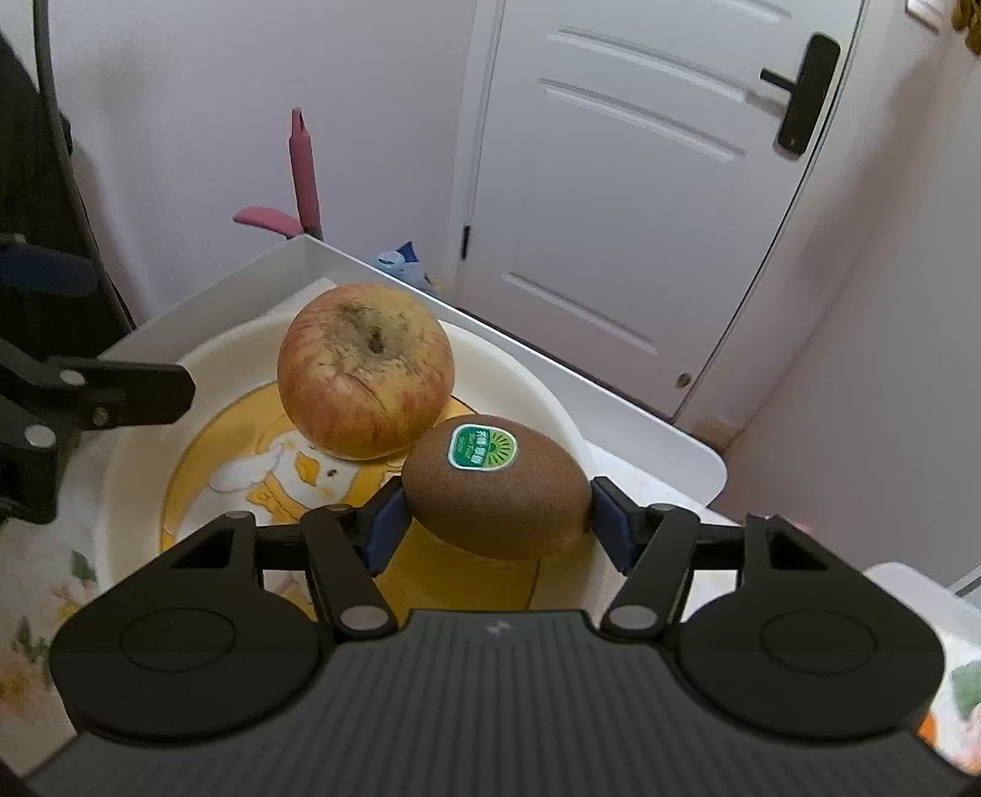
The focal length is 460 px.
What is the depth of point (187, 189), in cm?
54.7
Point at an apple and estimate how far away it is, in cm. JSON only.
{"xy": [365, 387], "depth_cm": 15.1}
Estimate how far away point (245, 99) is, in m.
0.544
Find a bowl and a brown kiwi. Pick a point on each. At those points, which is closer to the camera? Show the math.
Bowl: at (132, 448), depth ≈ 14.3 cm
Brown kiwi: at (500, 488), depth ≈ 11.8 cm
Comparison: 11.8 < 14.3
Answer: brown kiwi
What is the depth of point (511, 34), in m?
0.849
